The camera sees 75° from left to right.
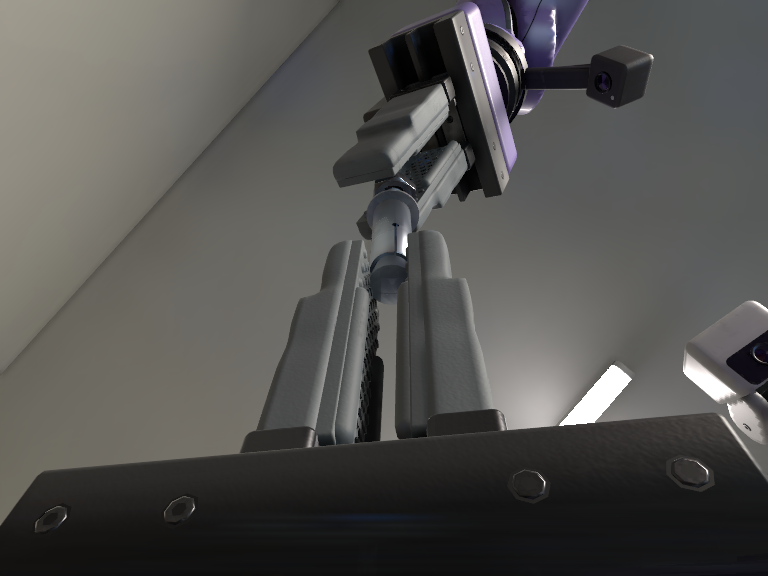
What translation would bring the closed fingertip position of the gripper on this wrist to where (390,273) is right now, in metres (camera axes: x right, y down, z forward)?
(-0.001, -0.001, -0.008)

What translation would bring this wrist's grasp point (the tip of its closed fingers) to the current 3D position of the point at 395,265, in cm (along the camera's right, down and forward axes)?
(0.1, -0.3, -0.9)

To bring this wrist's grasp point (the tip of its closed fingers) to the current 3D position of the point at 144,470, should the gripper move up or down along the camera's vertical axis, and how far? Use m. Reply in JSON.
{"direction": "down", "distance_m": 0.029}

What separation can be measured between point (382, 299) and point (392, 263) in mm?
12

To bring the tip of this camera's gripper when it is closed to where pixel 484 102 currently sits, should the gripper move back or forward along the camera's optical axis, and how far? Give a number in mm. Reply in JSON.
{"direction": "forward", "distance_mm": 113}

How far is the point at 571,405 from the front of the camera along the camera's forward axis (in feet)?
5.645

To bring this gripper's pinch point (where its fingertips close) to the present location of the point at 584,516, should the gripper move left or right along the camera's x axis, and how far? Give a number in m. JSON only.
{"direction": "right", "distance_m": 0.019}

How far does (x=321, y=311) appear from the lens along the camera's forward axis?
0.115 m

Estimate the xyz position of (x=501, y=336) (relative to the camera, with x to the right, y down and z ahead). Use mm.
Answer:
(415, 171, 1765)

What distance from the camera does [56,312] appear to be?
1.914m

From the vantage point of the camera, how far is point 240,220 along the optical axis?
1892mm

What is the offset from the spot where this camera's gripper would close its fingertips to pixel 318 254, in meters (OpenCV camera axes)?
(-0.245, -0.120, 1.699)

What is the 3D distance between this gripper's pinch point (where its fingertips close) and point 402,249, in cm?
0.9

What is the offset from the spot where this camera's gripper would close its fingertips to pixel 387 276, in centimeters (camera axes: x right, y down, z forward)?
(-0.2, 0.0, -0.8)

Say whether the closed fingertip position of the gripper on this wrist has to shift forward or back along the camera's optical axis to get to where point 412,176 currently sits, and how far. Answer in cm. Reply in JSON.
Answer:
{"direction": "forward", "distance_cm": 9.2}

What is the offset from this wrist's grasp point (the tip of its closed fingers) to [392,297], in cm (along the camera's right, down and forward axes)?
(0.0, 0.7, -0.4)

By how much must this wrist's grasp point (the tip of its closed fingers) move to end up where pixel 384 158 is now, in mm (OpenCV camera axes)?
(-2, -47, 44)

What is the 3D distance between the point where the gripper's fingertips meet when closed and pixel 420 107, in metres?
0.105
